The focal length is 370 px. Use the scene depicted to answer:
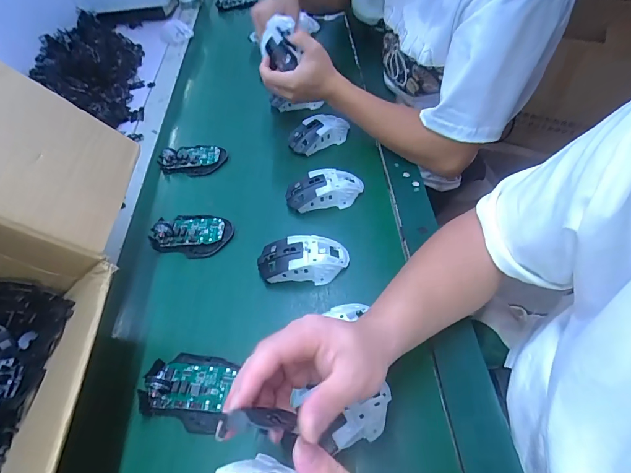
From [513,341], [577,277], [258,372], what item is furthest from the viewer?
[513,341]

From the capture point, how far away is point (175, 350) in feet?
1.460

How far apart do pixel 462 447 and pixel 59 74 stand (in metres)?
0.951

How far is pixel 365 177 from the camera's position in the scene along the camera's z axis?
636 mm

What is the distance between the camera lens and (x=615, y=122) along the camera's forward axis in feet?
0.869

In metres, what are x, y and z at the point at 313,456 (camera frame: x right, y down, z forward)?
(-0.001, 0.139, 0.232)

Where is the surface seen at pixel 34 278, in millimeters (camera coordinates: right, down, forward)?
(-291, 44, 381)

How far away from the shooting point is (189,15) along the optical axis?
105.1 cm

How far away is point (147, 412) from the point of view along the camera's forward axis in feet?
1.274

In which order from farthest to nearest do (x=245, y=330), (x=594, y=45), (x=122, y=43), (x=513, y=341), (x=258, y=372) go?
(x=594, y=45) > (x=122, y=43) > (x=513, y=341) > (x=245, y=330) > (x=258, y=372)

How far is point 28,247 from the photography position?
0.340m

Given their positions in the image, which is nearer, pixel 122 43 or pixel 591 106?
pixel 122 43

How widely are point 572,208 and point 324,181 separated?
0.319 metres

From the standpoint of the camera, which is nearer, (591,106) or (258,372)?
(258,372)

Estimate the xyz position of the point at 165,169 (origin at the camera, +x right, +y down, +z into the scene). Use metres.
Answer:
(-0.257, -0.114, 0.628)

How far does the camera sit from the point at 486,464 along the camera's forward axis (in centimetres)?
33.9

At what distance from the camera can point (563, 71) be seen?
3.558 feet

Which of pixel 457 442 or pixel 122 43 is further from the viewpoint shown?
pixel 122 43

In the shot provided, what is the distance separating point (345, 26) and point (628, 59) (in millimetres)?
891

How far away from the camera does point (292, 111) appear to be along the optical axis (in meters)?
0.697

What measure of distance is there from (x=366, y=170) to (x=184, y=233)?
1.048ft

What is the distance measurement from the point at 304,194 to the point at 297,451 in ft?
1.192

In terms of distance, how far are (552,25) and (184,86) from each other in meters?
1.047
